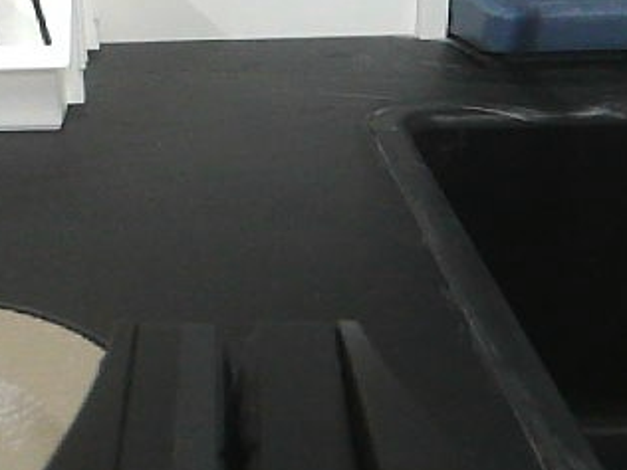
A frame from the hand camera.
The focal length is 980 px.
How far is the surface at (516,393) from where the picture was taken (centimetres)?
I'd estimate 43.2 cm.
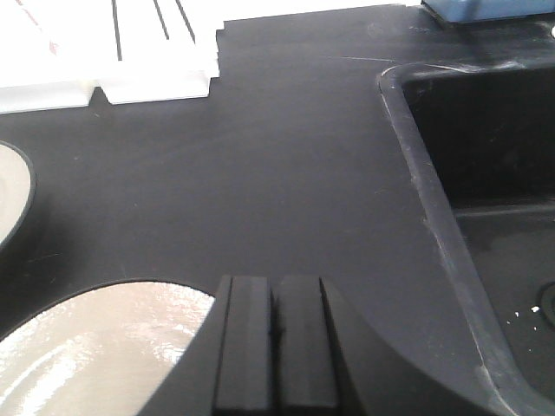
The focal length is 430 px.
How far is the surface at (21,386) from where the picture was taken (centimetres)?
I'd estimate 28.3 cm.
